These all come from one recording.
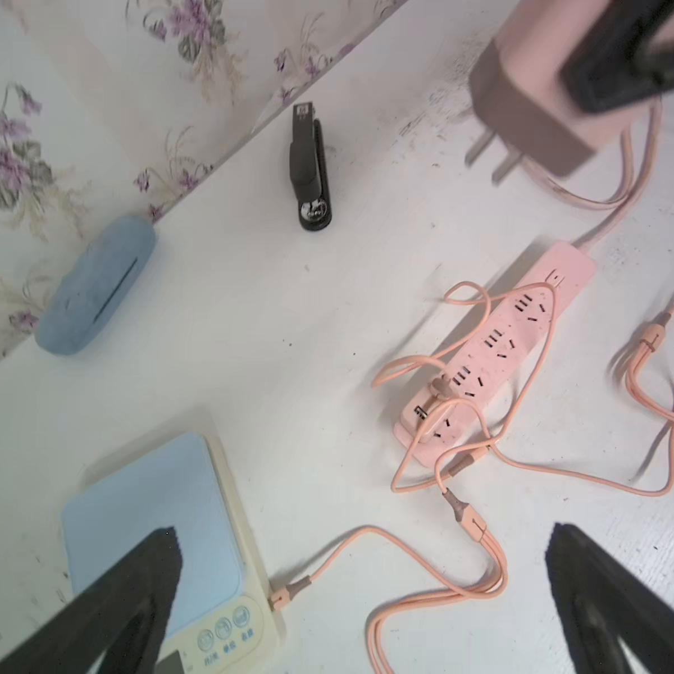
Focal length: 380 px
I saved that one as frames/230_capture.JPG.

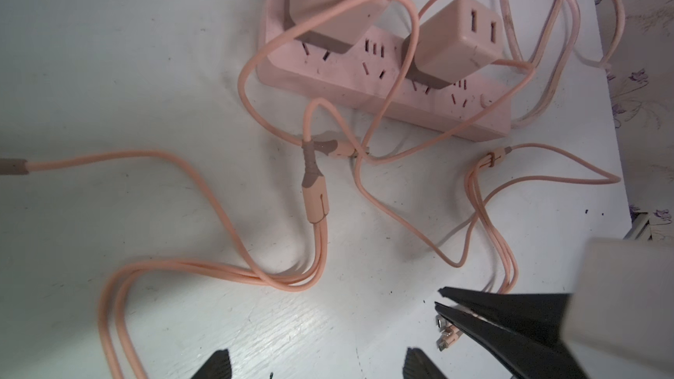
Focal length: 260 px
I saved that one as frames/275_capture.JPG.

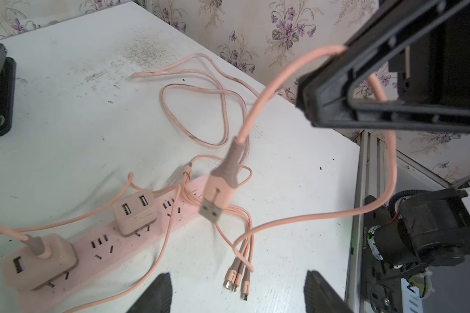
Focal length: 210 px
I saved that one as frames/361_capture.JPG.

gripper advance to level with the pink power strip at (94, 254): 10.3 centimetres
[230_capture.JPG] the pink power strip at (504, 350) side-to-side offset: right: 11.7 centimetres
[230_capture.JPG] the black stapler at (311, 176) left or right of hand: left
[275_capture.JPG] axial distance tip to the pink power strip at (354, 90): 12.0 centimetres
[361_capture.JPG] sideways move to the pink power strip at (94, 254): left: 15.9 centimetres
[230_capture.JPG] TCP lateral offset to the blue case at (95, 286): left: 27.7 centimetres
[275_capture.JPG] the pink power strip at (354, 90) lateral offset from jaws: right: 2.2 centimetres
